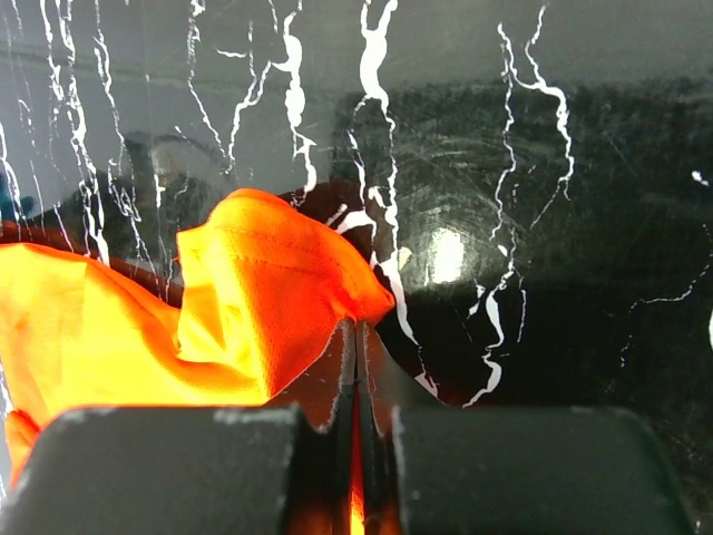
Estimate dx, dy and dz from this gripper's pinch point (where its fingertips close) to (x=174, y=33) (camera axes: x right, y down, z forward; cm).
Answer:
(-7.7, -12.0, 3.3)

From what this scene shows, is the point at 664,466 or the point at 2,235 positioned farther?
the point at 2,235

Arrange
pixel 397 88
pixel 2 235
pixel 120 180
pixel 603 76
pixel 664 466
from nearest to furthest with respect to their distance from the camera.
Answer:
pixel 664 466 → pixel 603 76 → pixel 397 88 → pixel 120 180 → pixel 2 235

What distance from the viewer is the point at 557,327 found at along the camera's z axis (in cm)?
11.6

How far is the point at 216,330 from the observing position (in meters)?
0.182

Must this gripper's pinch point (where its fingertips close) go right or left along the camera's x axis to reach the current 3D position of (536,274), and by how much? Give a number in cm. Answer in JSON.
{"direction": "right", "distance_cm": 4.9}

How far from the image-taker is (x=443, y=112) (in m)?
0.122

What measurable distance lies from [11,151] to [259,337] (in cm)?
31.1

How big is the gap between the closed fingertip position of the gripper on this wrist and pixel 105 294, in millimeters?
177

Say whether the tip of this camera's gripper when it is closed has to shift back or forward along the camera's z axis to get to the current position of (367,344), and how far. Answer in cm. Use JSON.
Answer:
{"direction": "back", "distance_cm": 3.0}

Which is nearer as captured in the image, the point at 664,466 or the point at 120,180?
the point at 664,466

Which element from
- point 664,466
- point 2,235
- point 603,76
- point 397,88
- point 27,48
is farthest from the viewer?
point 2,235

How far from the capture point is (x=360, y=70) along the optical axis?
134 mm

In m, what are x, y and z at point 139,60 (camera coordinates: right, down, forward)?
(-0.103, -0.098, 0.201)

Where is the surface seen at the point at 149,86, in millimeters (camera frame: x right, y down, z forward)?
(-98, -86, 200)

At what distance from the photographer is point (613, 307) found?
10.7cm

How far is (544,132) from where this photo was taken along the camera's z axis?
0.354ft

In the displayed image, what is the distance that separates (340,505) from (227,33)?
167 millimetres

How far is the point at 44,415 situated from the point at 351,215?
40.0cm

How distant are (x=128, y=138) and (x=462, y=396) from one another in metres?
0.203

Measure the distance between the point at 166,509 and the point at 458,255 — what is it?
0.110 m

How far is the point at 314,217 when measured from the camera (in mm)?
158

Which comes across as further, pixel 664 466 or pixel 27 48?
pixel 27 48

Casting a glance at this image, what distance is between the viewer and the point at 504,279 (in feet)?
0.401

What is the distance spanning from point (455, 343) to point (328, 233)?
5.5 cm

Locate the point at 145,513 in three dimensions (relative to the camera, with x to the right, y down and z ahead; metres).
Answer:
(-0.015, 0.016, 0.029)

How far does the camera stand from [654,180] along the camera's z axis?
0.317ft
